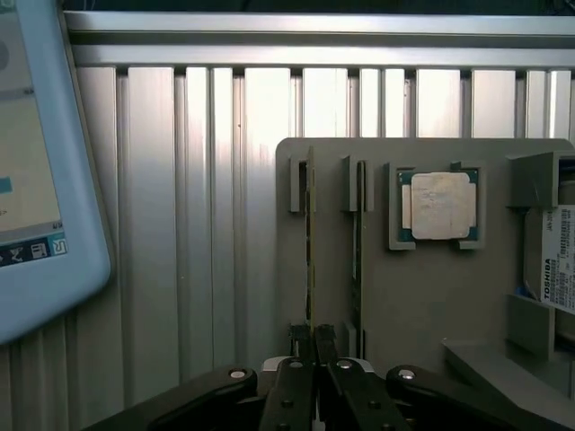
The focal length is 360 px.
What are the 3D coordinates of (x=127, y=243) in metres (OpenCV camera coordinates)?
(-0.111, 0.017, 0.245)

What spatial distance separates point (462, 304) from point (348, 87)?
172mm

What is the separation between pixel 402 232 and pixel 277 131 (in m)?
0.109

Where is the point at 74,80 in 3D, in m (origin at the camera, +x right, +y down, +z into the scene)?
(-0.133, -0.088, 0.220)

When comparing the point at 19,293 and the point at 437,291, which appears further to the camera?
the point at 437,291

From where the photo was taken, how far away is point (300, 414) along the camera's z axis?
0.079m

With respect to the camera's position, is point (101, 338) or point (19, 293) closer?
point (19, 293)

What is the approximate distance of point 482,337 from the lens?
0.809ft

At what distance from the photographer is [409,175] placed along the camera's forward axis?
228 millimetres

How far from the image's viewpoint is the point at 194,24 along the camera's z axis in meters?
0.240

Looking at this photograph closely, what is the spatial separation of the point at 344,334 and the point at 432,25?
22.3cm

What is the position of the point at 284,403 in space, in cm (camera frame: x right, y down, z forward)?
(-0.1, 4.4, 8.4)

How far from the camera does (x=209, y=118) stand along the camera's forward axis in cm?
24.8

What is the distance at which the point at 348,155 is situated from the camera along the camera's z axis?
8.79 inches

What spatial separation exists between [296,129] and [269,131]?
0.062ft

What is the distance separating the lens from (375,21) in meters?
0.245

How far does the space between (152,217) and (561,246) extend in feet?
0.848

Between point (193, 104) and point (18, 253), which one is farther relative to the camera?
point (193, 104)

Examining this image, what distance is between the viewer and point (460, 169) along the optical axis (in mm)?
232

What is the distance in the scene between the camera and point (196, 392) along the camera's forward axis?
0.291 ft

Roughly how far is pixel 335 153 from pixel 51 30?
0.624 feet
